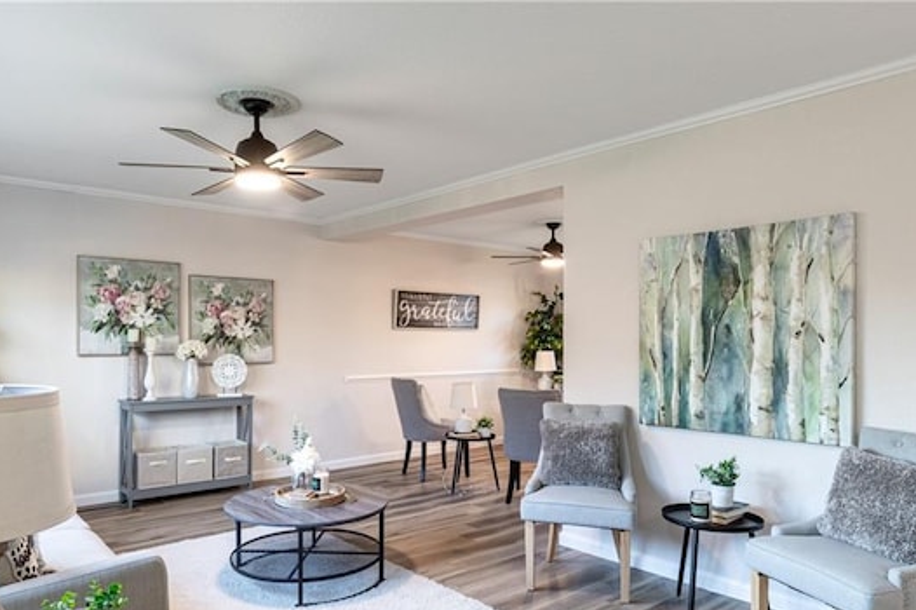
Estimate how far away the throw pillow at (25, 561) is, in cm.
188.5
